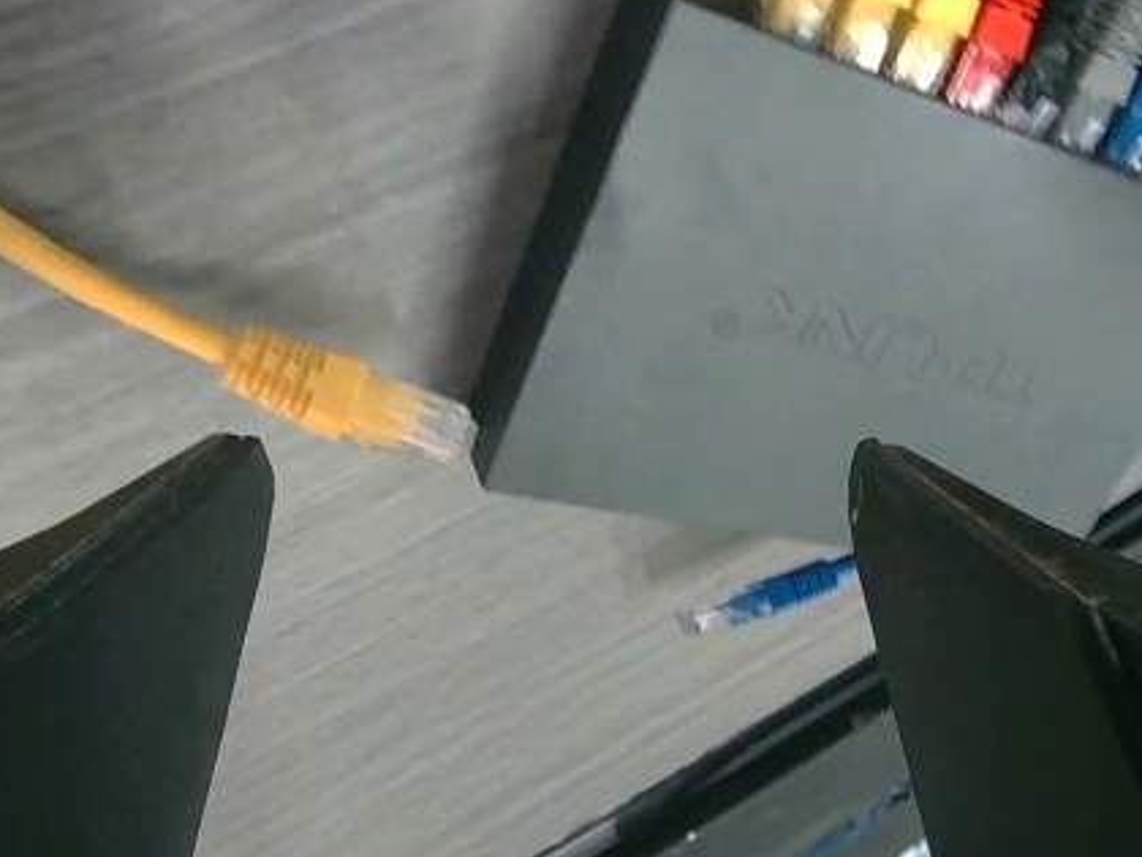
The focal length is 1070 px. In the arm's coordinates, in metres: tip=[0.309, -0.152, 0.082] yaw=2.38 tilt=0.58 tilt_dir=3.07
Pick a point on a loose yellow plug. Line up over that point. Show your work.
Loose yellow plug: pixel (349, 393)
Going straight down, the gripper lands at: (390, 252)
Error right in the image ≈ -0.016 m
Error up in the image ≈ -0.014 m
Image right, in the arm's axes = (cos(yaw), sin(yaw)) = (cos(2.38), sin(2.38)) = (-0.724, 0.690)
Image up, in the arm's axes = (-sin(yaw), cos(yaw)) = (-0.690, -0.724)
Move = error right × image right + error up × image up = -0.016 × (-0.724, 0.690) + (-0.014) × (-0.690, -0.724) = (0.021, -0.001) m
New position = tip + move = (0.309, -0.152) + (0.021, -0.001) = (0.330, -0.153) m
Length of the move = √(0.021² + (-0.001)²) = 0.021 m
Lined up to begin with (within 0.02 m)? 0.021 ≥ 0.02, so no
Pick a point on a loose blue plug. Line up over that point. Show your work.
Loose blue plug: pixel (770, 597)
Going straight down, the gripper lands at: (390, 252)
Error right in the image ≈ 0.088 m
Error up in the image ≈ -0.112 m
Image right, in the arm's axes = (cos(yaw), sin(yaw)) = (cos(2.38), sin(2.38)) = (-0.724, 0.690)
Image up, in the arm's axes = (-sin(yaw), cos(yaw)) = (-0.690, -0.724)
Move = error right × image right + error up × image up = 0.088 × (-0.724, 0.690) + (-0.112) × (-0.690, -0.724) = (0.014, 0.142) m
New position = tip + move = (0.309, -0.152) + (0.014, 0.142) = (0.323, -0.010) m
Length of the move = √(0.014² + 0.142²) = 0.143 m
Lined up to begin with (within 0.02 m)? 0.143 ≥ 0.02, so no
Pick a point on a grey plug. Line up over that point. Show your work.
Grey plug: pixel (1108, 39)
Going straight down, the gripper lands at: (390, 252)
Error right in the image ≈ 0.145 m
Error up in the image ≈ 0.032 m
Image right, in the arm's axes = (cos(yaw), sin(yaw)) = (cos(2.38), sin(2.38)) = (-0.724, 0.690)
Image up, in the arm's axes = (-sin(yaw), cos(yaw)) = (-0.690, -0.724)
Move = error right × image right + error up × image up = 0.145 × (-0.724, 0.690) + 0.032 × (-0.690, -0.724) = (-0.127, 0.077) m
New position = tip + move = (0.309, -0.152) + (-0.127, 0.077) = (0.182, -0.075) m
Length of the move = √((-0.127)² + 0.077²) = 0.149 m
Lined up to begin with (within 0.02 m)? 0.149 ≥ 0.02, so no
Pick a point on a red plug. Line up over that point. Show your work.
Red plug: pixel (1007, 1)
Going straight down, the gripper lands at: (390, 252)
Error right in the image ≈ 0.116 m
Error up in the image ≈ 0.042 m
Image right, in the arm's axes = (cos(yaw), sin(yaw)) = (cos(2.38), sin(2.38)) = (-0.724, 0.690)
Image up, in the arm's axes = (-sin(yaw), cos(yaw)) = (-0.690, -0.724)
Move = error right × image right + error up × image up = 0.116 × (-0.724, 0.690) + 0.042 × (-0.690, -0.724) = (-0.113, 0.050) m
New position = tip + move = (0.309, -0.152) + (-0.113, 0.050) = (0.196, -0.102) m
Length of the move = √((-0.113)² + 0.050²) = 0.124 m
Lined up to begin with (within 0.02 m)? 0.124 ≥ 0.02, so no
